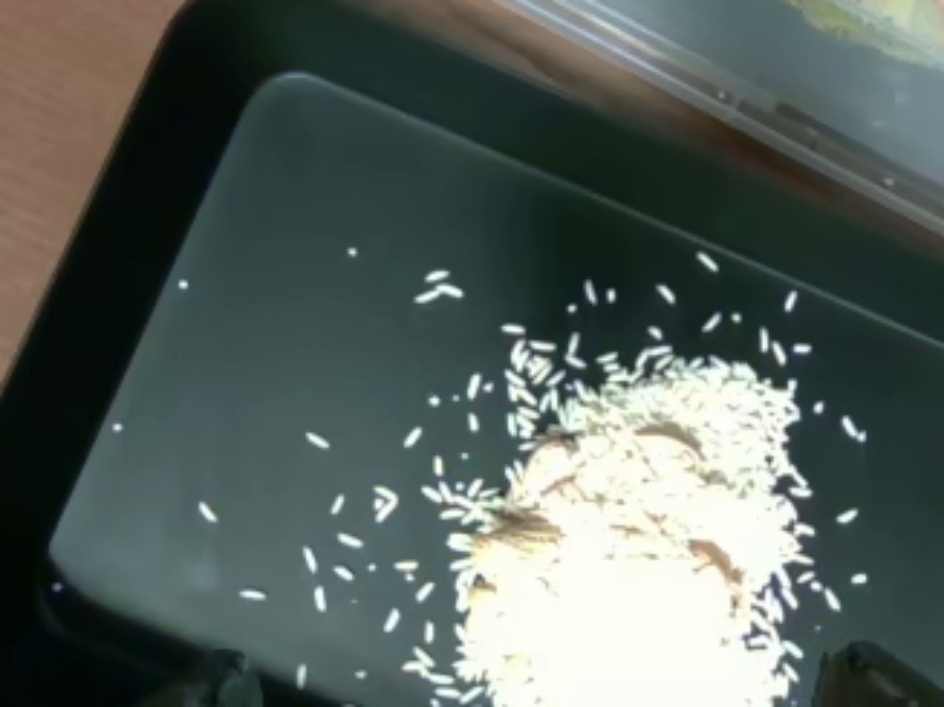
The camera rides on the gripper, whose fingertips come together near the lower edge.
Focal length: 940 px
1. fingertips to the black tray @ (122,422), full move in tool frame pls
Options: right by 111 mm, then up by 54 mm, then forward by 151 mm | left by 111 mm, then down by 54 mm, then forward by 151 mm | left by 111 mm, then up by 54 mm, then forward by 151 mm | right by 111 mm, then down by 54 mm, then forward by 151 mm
left by 111 mm, then down by 54 mm, then forward by 151 mm
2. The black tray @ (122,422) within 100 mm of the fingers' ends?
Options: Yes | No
No
